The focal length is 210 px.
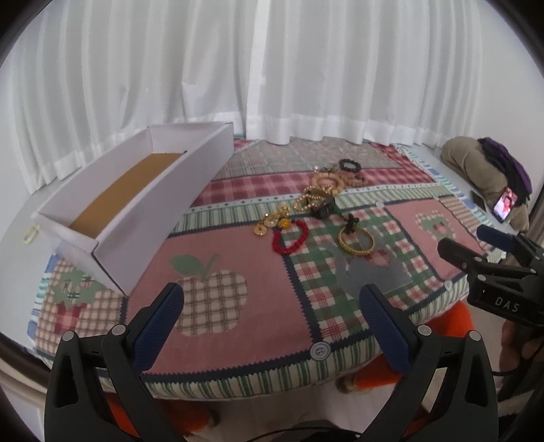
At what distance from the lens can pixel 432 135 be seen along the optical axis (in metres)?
0.853

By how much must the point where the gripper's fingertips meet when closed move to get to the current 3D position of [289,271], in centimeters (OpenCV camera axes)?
(2.7, 3.0, 16.0)

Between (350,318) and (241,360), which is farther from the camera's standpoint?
(350,318)

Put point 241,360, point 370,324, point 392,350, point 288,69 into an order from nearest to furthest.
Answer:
point 392,350 → point 370,324 → point 241,360 → point 288,69

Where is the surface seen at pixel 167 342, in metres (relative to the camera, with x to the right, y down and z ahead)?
(-0.121, 0.138, 0.199)

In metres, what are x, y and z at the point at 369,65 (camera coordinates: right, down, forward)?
(0.349, -0.561, 0.516)

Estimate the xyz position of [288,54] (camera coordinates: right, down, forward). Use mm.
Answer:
(52, -495, 462)

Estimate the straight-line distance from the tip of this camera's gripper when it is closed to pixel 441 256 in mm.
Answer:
147

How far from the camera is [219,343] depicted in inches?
8.03

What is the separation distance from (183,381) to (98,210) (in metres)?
0.432

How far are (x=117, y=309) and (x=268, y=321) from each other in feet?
0.705

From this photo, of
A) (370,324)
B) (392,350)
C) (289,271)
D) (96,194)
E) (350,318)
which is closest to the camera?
(392,350)

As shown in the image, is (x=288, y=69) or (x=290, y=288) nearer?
(x=290, y=288)

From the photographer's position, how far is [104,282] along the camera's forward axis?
0.230m

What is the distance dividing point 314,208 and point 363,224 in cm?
10.1

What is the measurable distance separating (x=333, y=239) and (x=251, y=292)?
6.52 inches

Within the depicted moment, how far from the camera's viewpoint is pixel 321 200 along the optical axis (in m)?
0.372

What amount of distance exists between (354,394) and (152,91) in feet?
4.212

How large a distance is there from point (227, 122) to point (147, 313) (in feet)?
1.809

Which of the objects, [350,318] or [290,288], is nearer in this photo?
[350,318]

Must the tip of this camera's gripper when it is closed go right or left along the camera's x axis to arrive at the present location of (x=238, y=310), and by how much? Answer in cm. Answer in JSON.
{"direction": "left", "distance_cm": 3.9}

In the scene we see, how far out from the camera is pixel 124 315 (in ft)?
0.714

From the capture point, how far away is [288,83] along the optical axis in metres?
0.520

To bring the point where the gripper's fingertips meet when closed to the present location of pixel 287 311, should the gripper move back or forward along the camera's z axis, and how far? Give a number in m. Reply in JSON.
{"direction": "forward", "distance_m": 0.109}

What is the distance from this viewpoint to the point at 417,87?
622 millimetres

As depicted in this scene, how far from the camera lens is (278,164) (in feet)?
1.763

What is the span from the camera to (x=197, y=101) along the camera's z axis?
0.570m
